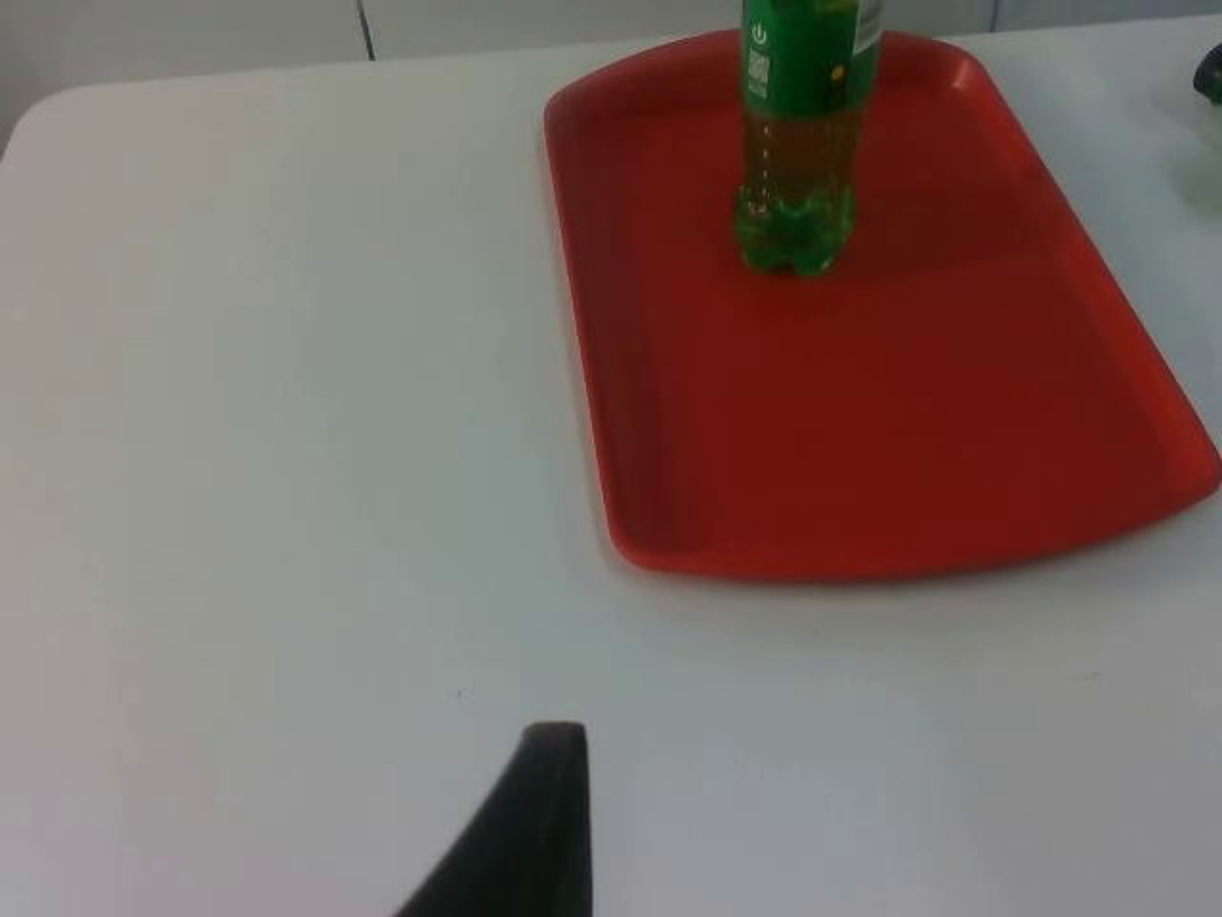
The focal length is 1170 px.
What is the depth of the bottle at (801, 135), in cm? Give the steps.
Physical size ≈ 5.0 cm
Opposite edges: (746, 133), (856, 138)
Size in pixels = √((856 - 746)² + (138 - 133)²) = 110 px
Depth = focal length · physical size / size in pixels = 1170 · 5.0 / 110 = 53.2 cm
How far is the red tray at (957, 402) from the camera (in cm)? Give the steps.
Physical size ≈ 25.6 cm
Opposite edges: (581, 344), (1101, 259)
Size in pixels = √((1101 - 581)² + (344 - 259)²) = 527 px
Depth = focal length · physical size / size in pixels = 1170 · 25.6 / 527 = 56.8 cm
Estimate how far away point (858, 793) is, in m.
0.413
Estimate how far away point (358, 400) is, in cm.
54.3
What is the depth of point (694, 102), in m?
0.680
